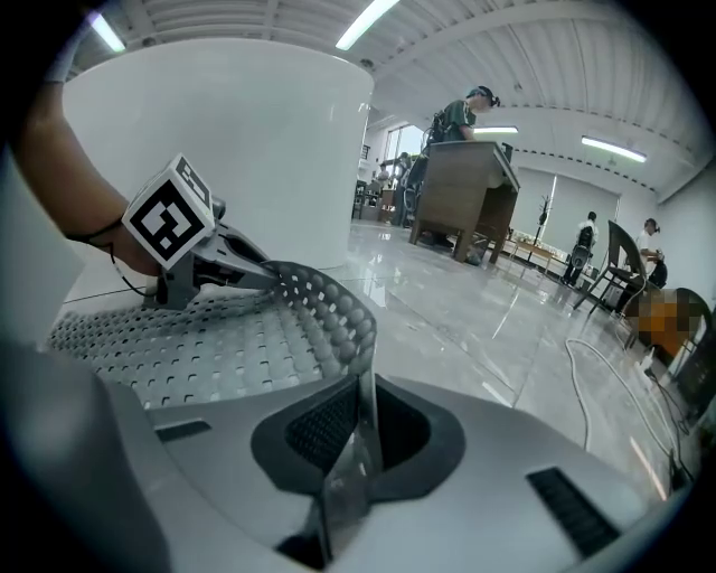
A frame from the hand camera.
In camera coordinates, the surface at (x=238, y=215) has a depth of 302 millimeters.
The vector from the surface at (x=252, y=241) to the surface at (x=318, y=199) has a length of 186 millimeters.
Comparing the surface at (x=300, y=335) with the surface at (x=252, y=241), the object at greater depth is the surface at (x=252, y=241).
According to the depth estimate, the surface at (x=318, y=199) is 379 millimeters from the camera.
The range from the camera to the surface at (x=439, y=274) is 623 millimeters.
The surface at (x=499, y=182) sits 965 millimeters from the camera.
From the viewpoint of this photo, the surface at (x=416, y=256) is 837 millimeters away.
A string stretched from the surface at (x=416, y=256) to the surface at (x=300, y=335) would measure 767 millimeters.
